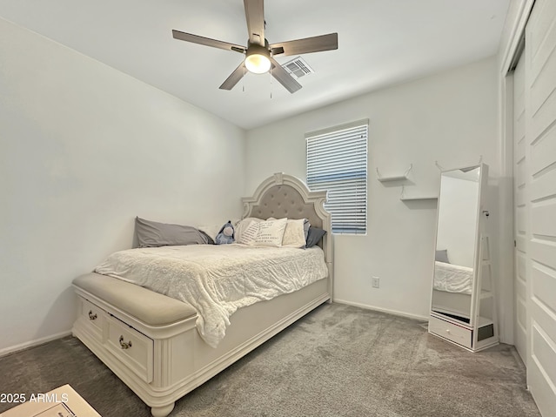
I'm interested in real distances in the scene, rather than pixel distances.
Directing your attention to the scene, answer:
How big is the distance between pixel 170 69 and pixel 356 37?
5.91 feet

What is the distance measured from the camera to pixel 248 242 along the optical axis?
2.88 m

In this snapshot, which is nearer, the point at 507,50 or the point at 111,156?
the point at 507,50

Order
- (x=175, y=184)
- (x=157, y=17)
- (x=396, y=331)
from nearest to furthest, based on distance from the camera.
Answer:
(x=157, y=17) < (x=396, y=331) < (x=175, y=184)

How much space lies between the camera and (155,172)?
2.86 metres

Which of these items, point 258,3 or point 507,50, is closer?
point 258,3

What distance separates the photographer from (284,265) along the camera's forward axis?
231 centimetres

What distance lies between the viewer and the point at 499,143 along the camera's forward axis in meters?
2.18

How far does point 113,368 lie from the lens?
5.18 feet

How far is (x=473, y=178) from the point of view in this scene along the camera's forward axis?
7.00 feet

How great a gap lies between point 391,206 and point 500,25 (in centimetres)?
169

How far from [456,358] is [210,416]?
176 cm

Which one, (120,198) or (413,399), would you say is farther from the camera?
(120,198)

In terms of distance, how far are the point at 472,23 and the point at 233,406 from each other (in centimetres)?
310

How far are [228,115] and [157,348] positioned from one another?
3085 millimetres

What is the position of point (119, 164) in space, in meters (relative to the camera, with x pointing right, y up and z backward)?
(-1.63, 0.45, -2.55)

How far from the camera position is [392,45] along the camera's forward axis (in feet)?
7.04

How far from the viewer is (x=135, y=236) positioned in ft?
8.73

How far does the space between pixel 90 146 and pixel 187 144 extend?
1.09 meters

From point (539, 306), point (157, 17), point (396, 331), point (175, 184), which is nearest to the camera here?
point (539, 306)

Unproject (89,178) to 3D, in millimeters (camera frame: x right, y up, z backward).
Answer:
(-1783, 279, -2331)

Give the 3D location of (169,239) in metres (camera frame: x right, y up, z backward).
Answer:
(-1.19, -0.34, -2.70)

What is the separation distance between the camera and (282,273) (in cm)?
226
